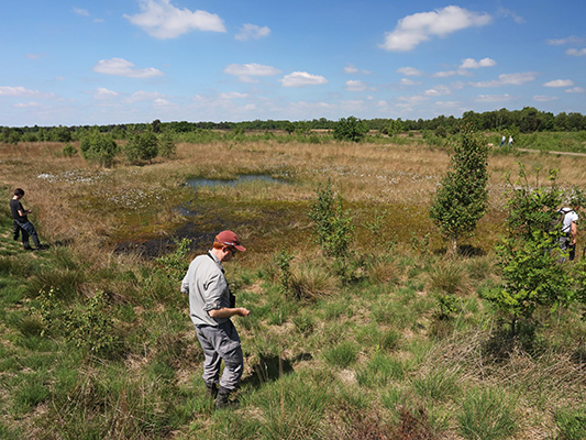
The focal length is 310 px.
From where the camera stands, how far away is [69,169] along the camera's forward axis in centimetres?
2544

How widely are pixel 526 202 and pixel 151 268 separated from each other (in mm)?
8041

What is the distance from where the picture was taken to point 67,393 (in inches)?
135

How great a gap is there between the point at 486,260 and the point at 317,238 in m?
4.42

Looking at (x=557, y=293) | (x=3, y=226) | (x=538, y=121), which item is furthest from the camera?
(x=538, y=121)

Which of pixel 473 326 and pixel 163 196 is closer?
pixel 473 326

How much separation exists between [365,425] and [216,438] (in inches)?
60.5

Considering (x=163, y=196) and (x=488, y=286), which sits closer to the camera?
(x=488, y=286)

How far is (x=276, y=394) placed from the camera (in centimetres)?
367

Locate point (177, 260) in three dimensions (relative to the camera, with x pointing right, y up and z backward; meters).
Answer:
(-2.28, -0.79, -6.10)

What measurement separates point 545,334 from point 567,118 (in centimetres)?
9436

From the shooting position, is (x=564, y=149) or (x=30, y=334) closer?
(x=30, y=334)

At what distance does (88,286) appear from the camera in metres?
6.44

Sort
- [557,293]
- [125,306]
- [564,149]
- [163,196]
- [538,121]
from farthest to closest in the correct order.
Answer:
[538,121], [564,149], [163,196], [125,306], [557,293]

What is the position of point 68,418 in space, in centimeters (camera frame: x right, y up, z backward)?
(-231, -204, -320)

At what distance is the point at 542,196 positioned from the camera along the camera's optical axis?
4.08 m

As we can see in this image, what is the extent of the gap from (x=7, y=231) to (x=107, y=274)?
640 cm

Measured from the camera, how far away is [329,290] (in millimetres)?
6794

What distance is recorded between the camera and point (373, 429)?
3.04 m

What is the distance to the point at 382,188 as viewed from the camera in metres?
18.1

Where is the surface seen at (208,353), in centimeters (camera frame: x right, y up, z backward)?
(-103, -163, -376)

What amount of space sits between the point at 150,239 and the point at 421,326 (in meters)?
9.82

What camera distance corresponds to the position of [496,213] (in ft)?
44.1
